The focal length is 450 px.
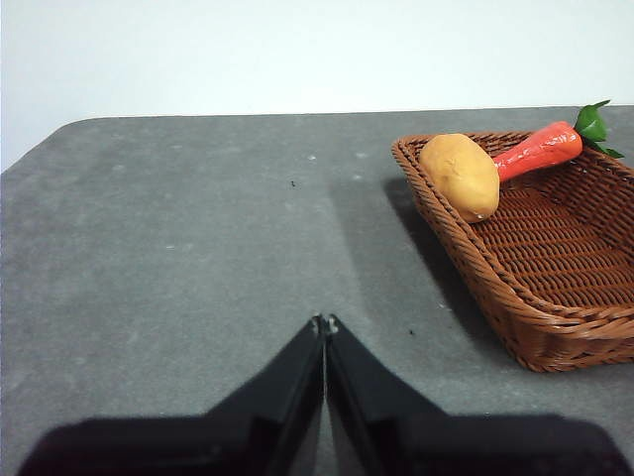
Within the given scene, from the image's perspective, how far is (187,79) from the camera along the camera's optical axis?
686 millimetres

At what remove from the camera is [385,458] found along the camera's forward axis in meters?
0.06

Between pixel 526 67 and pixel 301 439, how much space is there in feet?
2.60

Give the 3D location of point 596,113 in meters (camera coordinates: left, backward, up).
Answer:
(-0.268, -0.446, 0.124)

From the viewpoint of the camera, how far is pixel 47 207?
0.45 metres

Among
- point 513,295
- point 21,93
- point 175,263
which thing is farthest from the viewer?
point 21,93

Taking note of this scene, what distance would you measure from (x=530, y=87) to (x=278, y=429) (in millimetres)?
819

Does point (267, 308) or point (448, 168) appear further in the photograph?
point (448, 168)

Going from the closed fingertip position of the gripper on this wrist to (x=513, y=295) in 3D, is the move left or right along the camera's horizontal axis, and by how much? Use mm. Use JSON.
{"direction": "right", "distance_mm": 101}

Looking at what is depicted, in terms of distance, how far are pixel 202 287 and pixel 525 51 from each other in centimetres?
65.3

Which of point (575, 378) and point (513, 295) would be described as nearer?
point (513, 295)

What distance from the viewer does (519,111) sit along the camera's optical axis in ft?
2.46

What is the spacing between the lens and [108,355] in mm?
285

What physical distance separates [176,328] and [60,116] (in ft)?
1.81

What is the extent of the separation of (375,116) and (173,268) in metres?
0.47

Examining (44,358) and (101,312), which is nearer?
(44,358)

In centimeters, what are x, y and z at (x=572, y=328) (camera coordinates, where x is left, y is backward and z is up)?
(-12.2, -22.3, -4.4)

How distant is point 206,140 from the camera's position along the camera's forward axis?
62.6cm

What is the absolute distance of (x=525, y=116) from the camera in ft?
2.39

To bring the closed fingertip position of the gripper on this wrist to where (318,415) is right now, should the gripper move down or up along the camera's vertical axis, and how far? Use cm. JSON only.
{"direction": "down", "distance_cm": 2.0}

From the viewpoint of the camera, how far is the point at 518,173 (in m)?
0.44

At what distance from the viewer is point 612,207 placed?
15.34 inches

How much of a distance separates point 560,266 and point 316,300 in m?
0.19

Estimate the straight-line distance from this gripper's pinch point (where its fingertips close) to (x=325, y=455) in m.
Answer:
0.13

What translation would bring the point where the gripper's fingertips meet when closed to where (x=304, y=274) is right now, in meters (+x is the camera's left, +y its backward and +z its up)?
(0.016, -0.229, -0.002)

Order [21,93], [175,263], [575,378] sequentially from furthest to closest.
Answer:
[21,93] → [175,263] → [575,378]

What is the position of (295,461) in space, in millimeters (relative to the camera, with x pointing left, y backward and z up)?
(6, -88, -43)
